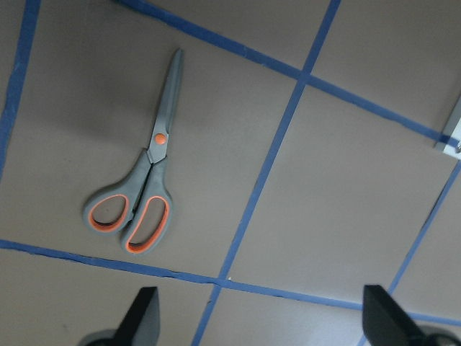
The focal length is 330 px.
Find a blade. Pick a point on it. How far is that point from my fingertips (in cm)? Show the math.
Where the fingertips would meet: pixel (258, 293), depth ~ 16.0 cm
Blade: pixel (167, 109), depth ~ 30.4 cm
Ahead = object depth - fingertip depth = 30.4 - 16.0 = 14.4 cm
Right of the fingertips ~ -7.2 cm
Down from the fingertips ~ -11.5 cm
Total distance = sqrt(ahead**2 + right**2 + down**2) = sqrt(14.4**2 + (-7.2)**2 + (-11.5)**2) = 19.8 cm
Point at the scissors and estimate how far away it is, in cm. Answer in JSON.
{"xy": [142, 187], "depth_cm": 32.1}
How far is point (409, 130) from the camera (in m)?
0.38
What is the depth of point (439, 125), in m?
0.38
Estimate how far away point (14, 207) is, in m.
0.30
